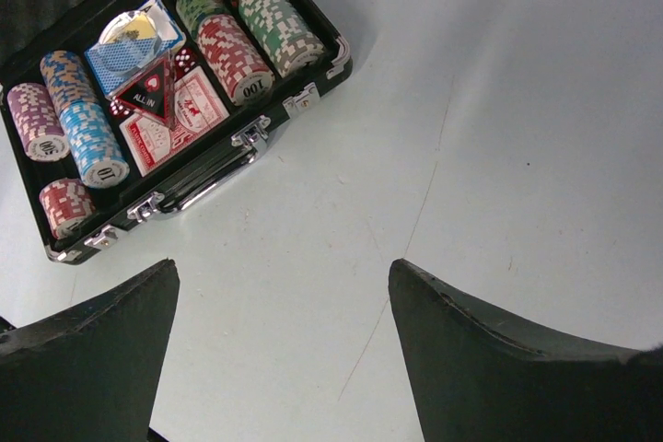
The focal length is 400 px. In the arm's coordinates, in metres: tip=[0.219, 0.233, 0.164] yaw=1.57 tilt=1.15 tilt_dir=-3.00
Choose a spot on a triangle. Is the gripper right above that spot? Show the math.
Triangle: pixel (148, 92)
Going straight down, the gripper lands at: (346, 293)
Gap right in the image: about -0.152 m
Gap up in the image: about 0.170 m
Image right, in the arm's axes = (cos(yaw), sin(yaw)) = (cos(1.57), sin(1.57)) = (0.001, 1.000)
Image up, in the arm's axes = (-sin(yaw), cos(yaw)) = (-1.000, 0.001)
Move = gap right * image right + gap up * image up = -0.152 * (0.001, 1.000) + 0.170 * (-1.000, 0.001) = (-0.170, -0.152) m
Target = tip + move = (0.219, 0.233) + (-0.170, -0.152) = (0.049, 0.081) m
Distance to move = sqrt((-0.170)^2 + (-0.152)^2) = 0.228 m
Lined up (within 0.02 m)? 0.228 >= 0.02, so no
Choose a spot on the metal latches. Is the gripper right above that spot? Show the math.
Metal latches: pixel (251, 133)
Going straight down, the gripper lands at: (346, 293)
Gap right in the image: about -0.060 m
Gap up in the image: about 0.119 m
Image right, in the arm's axes = (cos(yaw), sin(yaw)) = (cos(1.57), sin(1.57)) = (0.001, 1.000)
Image up, in the arm's axes = (-sin(yaw), cos(yaw)) = (-1.000, 0.001)
Move = gap right * image right + gap up * image up = -0.060 * (0.001, 1.000) + 0.119 * (-1.000, 0.001) = (-0.119, -0.060) m
Target = tip + move = (0.219, 0.233) + (-0.119, -0.060) = (0.100, 0.173) m
Distance to move = sqrt((-0.119)^2 + (-0.060)^2) = 0.133 m
Lined up (within 0.02 m)? 0.133 >= 0.02, so no
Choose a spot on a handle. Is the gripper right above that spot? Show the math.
Handle: pixel (209, 183)
Going straight down, the gripper lands at: (346, 293)
Gap right in the image: about -0.109 m
Gap up in the image: about 0.094 m
Image right, in the arm's axes = (cos(yaw), sin(yaw)) = (cos(1.57), sin(1.57)) = (0.001, 1.000)
Image up, in the arm's axes = (-sin(yaw), cos(yaw)) = (-1.000, 0.001)
Move = gap right * image right + gap up * image up = -0.109 * (0.001, 1.000) + 0.094 * (-1.000, 0.001) = (-0.094, -0.109) m
Target = tip + move = (0.219, 0.233) + (-0.094, -0.109) = (0.125, 0.124) m
Distance to move = sqrt((-0.094)^2 + (-0.109)^2) = 0.144 m
Lined up (within 0.02 m)? 0.144 >= 0.02, so no
